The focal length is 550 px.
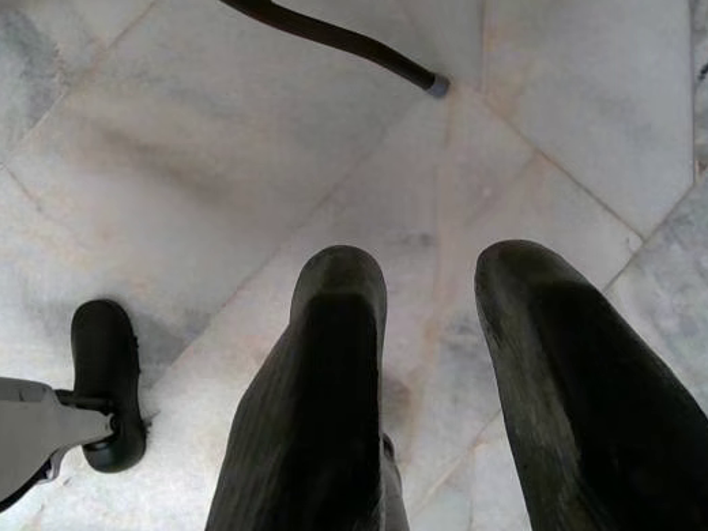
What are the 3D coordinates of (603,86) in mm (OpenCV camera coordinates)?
(303, -217, 656)

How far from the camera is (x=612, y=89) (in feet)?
2.153

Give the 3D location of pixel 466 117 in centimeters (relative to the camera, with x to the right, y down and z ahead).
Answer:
(13.4, -17.7, 65.0)

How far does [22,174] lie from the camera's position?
64.2 centimetres

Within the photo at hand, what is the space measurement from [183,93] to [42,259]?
0.844ft

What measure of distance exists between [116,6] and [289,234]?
1.153 feet

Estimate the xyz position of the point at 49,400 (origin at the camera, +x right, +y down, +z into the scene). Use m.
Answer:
(-0.247, 0.110, 0.443)

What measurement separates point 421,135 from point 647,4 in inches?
12.83

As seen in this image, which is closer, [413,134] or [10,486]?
[10,486]

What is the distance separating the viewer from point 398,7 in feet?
2.139

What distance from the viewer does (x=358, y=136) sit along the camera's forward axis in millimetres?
647

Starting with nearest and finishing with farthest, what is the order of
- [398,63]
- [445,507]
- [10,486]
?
[10,486], [398,63], [445,507]

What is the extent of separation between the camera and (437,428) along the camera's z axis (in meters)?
0.643

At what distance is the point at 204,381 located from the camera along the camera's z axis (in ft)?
2.090

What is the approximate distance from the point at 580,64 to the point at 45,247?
67.8cm

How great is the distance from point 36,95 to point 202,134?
20.9 cm

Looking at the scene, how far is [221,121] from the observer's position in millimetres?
643

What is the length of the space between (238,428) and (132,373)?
0.605 meters

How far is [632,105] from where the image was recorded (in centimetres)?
65.7

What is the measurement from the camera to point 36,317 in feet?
2.095

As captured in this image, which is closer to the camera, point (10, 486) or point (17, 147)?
point (10, 486)

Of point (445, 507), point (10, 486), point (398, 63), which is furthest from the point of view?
point (445, 507)
